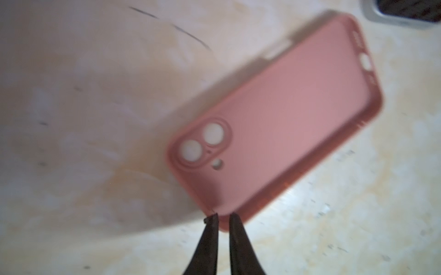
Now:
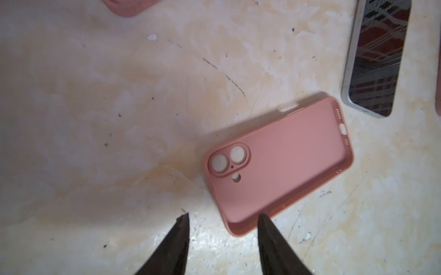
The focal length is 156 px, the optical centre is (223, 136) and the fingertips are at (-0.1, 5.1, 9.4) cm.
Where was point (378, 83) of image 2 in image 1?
out of view
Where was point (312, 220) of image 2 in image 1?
[329, 190]
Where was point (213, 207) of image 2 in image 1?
[195, 204]
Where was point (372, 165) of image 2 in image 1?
[414, 102]
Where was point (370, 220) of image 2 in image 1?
[409, 173]
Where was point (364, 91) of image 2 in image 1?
out of view
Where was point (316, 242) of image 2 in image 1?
[337, 213]
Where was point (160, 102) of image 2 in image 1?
[91, 92]
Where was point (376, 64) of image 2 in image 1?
out of view
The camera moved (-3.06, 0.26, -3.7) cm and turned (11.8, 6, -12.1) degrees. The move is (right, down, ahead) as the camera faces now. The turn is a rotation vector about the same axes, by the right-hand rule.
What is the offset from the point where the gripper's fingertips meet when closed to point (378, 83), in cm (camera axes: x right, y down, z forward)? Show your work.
In image 1: out of view, so can't triangulate
Depth by eye ≈ 17.6 cm
Right of the camera ≈ 17.6 cm
Down from the camera ≈ -5.6 cm
Offset = (right, down, depth) − fingertips = (17.6, -5.6, 17.6) − (-0.1, 5.1, 9.4) = (17.7, -10.7, 8.2) cm
Between the fingers? no
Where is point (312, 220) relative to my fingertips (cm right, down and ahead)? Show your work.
In image 1: (329, 190)
Lens distortion: small, but non-square pixels can throw off triangulation
Depth by eye ≈ 15.9 cm
Right of the camera ≈ 9.1 cm
Down from the camera ≈ 8.1 cm
Offset = (right, down, depth) − fingertips = (9.1, 8.1, 15.9) − (-0.1, 5.1, 9.4) = (9.2, 3.0, 6.5) cm
Between the fingers? no
